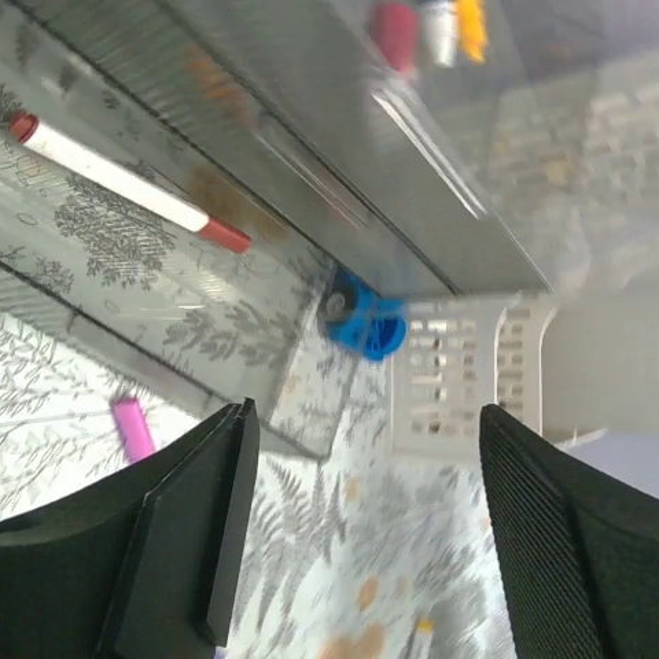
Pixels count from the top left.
> Would denying that the yellow marker @ (474, 41) is to the left of the purple marker @ (125, 408) be a mistake?
no
> Suppose you trimmed away the left half of the picture. Would most of the purple marker @ (125, 408) remain?
no
> To place a caption next to the yellow marker @ (474, 41) outside the gap between the yellow marker @ (474, 41) and the gripper, should it sit to the right or left of the yellow marker @ (474, 41)?
right
